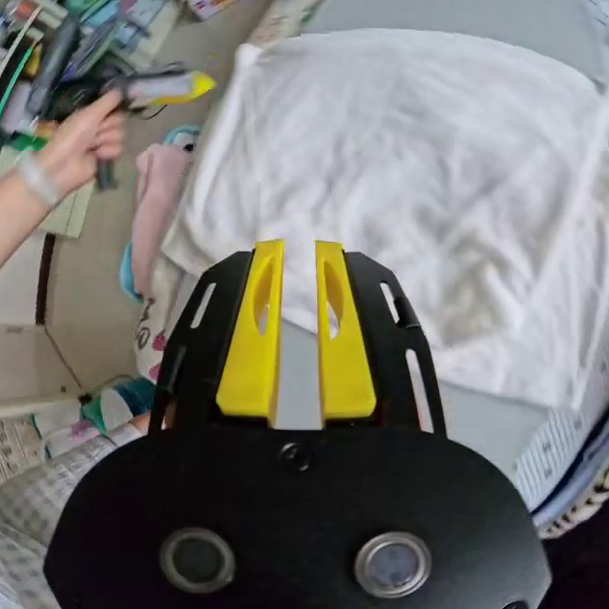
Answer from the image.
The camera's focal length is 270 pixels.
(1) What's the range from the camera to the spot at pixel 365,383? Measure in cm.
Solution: Maybe 6.9 centimetres.
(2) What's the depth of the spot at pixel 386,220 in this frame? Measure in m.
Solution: It's about 0.210 metres away.
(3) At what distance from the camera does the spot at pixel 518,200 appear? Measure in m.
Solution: Around 0.166 metres.
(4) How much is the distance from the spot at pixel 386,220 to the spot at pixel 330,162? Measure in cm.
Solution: Best guess: 7.7 centimetres.
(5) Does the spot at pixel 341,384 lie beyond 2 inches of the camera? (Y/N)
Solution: Y
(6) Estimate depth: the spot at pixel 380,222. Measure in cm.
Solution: 21.3 centimetres or so.
